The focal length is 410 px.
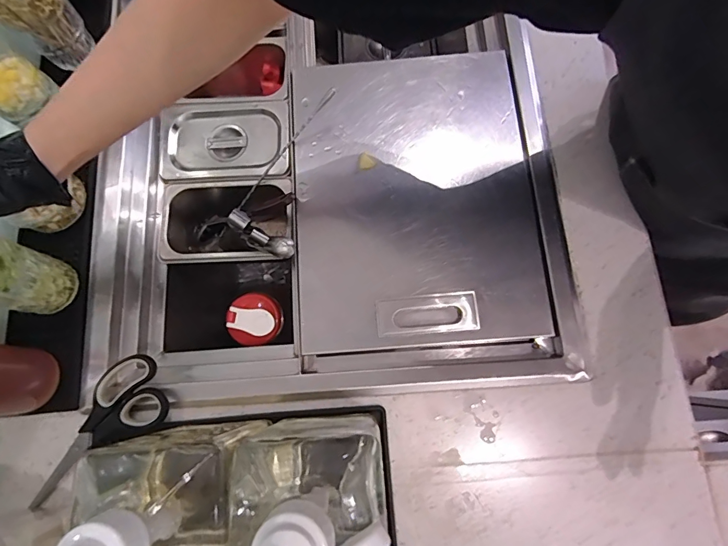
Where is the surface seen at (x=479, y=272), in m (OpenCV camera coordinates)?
(0.125, -0.001, 0.451)

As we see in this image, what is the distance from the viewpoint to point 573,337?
427 mm

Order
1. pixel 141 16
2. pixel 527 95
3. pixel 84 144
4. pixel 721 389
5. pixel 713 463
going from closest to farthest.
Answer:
pixel 141 16
pixel 84 144
pixel 713 463
pixel 527 95
pixel 721 389

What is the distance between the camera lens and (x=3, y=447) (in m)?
0.427

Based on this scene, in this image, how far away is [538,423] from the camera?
41.1cm

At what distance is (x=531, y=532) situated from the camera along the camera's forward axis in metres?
0.391

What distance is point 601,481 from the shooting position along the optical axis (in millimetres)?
396

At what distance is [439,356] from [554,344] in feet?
0.401

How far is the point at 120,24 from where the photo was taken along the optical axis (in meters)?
0.287

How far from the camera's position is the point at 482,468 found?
40.5 centimetres

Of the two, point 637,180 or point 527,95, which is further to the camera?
point 527,95

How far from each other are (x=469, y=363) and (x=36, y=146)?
0.421 meters

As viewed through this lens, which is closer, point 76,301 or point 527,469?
point 527,469

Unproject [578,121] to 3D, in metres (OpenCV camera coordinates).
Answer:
(0.252, -0.178, 0.486)

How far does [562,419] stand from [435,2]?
0.383 meters

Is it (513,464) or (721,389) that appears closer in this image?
(513,464)

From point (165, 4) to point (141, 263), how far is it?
1.029ft

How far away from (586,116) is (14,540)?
0.701 meters

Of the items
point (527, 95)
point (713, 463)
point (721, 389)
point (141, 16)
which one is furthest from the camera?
point (721, 389)

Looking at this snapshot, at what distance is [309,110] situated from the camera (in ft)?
1.636

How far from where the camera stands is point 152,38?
289 mm

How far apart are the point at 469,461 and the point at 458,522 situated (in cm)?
5.6

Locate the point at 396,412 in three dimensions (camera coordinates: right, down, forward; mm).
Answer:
(33, 142, 420)
